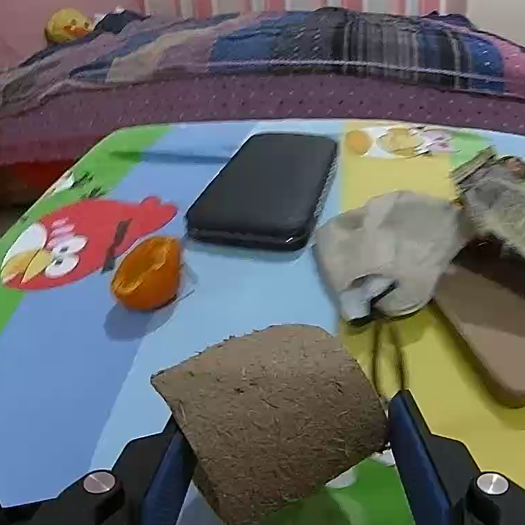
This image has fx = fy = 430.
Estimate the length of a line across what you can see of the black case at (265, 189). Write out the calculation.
Actual span ≈ 8.1 cm
Edge pixels: (210, 183), (324, 196)
Apparent span = sqrt((324 - 210)^2 + (196 - 183)^2) = 115 px
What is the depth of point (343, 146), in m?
0.370
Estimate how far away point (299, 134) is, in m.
0.358
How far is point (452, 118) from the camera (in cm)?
96.8
